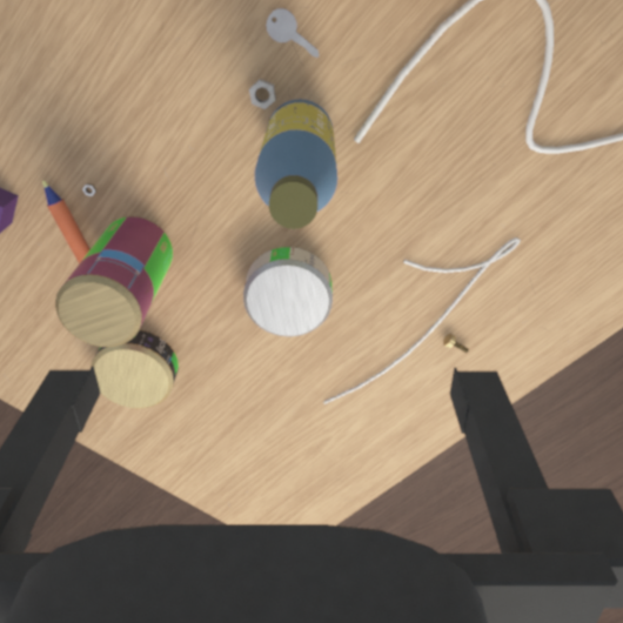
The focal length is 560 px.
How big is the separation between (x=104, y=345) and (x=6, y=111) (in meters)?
0.216

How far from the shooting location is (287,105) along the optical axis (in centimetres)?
45.4

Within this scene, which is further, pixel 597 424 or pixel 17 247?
pixel 597 424

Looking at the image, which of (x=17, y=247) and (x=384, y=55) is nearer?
(x=384, y=55)

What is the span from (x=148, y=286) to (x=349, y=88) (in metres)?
0.231

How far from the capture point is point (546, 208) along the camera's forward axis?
51.6 centimetres

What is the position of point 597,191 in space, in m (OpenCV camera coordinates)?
(0.259, -0.109, 0.506)

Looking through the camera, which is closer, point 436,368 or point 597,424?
point 436,368

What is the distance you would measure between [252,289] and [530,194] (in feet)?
0.881

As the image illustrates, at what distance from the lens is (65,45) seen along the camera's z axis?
44.7 centimetres

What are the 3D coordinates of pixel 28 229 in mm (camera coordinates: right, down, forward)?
(-266, -77, 532)

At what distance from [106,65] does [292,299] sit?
0.817 ft

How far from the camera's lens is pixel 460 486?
160.5 cm

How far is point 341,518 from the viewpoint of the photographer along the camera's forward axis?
750mm

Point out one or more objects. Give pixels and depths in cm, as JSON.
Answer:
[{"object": "can", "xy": [115, 282], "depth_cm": 42.6}, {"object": "key", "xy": [287, 29], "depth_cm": 43.7}, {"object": "nut", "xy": [256, 99], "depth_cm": 46.0}, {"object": "bottle", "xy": [296, 163], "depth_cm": 35.4}, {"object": "marker", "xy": [66, 223], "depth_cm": 51.3}]

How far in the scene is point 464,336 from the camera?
0.592 metres

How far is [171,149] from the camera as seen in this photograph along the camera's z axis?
0.491 metres

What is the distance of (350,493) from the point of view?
0.723m
